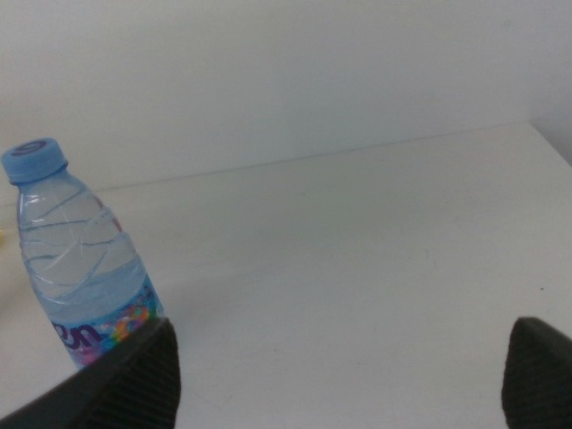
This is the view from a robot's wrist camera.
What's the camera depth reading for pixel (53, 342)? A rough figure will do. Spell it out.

Forty-two centimetres

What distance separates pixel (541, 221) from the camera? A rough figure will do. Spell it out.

Forty-five centimetres

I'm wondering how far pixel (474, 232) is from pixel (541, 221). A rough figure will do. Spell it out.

Six centimetres

